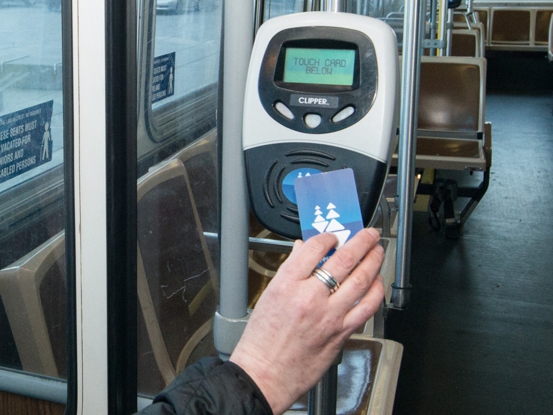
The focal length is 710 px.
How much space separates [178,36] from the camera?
1776 mm

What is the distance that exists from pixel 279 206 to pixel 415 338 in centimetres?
246

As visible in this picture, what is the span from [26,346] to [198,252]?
1.67ft

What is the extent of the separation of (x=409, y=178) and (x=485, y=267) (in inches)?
82.2

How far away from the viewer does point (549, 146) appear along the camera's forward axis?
6.68 metres

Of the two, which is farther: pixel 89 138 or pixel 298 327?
pixel 89 138

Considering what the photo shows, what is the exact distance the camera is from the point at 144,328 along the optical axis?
4.31 ft

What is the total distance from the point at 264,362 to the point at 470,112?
400 centimetres

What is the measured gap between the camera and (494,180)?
5676mm

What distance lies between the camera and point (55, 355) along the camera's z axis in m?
1.15

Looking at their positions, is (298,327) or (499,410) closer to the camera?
(298,327)

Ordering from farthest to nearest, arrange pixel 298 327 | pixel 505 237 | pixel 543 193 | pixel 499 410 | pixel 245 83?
pixel 543 193 → pixel 505 237 → pixel 499 410 → pixel 245 83 → pixel 298 327

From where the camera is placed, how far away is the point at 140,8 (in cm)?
114

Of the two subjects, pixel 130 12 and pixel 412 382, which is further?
pixel 412 382

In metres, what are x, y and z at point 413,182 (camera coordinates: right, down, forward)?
(0.40, -0.07, 2.10)

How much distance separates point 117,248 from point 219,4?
851mm

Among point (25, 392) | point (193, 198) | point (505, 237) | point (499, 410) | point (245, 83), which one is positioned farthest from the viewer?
point (505, 237)

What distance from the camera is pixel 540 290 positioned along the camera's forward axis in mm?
3623

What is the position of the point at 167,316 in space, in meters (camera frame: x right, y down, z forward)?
(-0.22, 0.22, 1.44)

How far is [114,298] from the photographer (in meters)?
1.13

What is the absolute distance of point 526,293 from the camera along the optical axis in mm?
3602

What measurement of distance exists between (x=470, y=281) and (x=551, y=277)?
17.2 inches

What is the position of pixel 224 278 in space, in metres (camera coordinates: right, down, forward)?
(-0.07, 0.10, 0.98)
